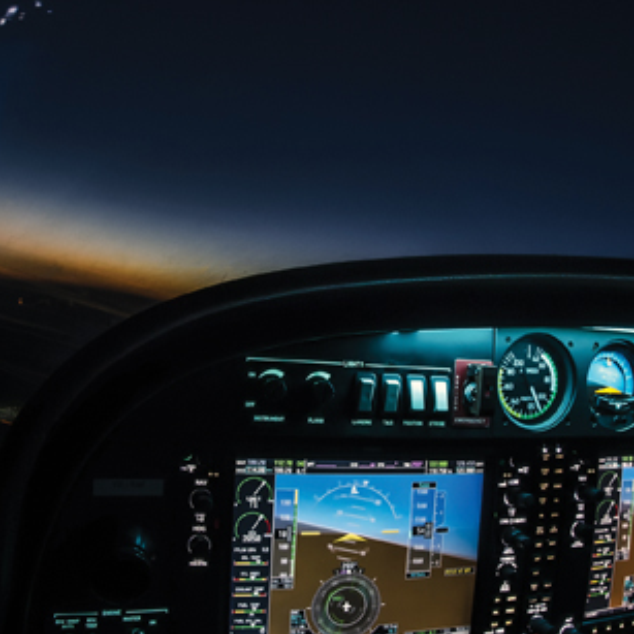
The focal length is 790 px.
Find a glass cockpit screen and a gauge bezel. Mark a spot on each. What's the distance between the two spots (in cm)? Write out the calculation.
Glass cockpit screen: pixel (352, 554), depth ~ 63.2 cm
Gauge bezel: pixel (560, 378), depth ~ 68.2 cm
Gap across the image ~ 22.8 cm
Depth gap = 68.2 - 63.2 = 5.0 cm
Distance = sqrt(gap across the image**2 + depth gap**2) = sqrt(22.8**2 + 5.0**2) = 23.3 cm
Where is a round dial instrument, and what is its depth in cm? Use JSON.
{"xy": [535, 381], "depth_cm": 67.8}
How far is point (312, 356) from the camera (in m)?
0.605
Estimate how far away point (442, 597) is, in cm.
66.2
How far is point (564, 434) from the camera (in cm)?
67.3
